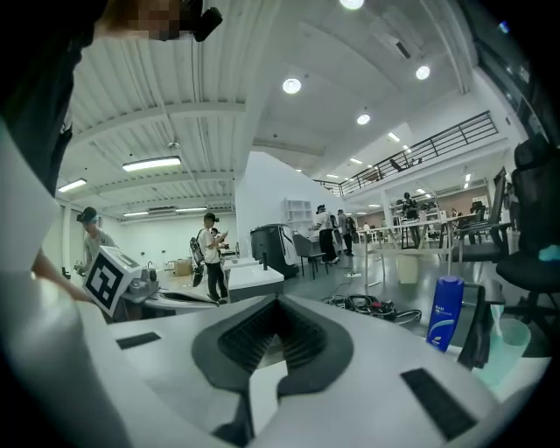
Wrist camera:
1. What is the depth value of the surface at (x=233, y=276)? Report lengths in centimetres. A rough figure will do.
approx. 110 centimetres
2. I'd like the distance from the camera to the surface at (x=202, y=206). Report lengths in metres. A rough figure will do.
approx. 3.84 metres
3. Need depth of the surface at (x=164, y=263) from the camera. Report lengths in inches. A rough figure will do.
approx. 135 inches
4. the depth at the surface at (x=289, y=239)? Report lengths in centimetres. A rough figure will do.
approx. 249 centimetres
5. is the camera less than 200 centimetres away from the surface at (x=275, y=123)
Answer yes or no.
no
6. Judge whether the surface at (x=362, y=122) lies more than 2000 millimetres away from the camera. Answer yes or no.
yes
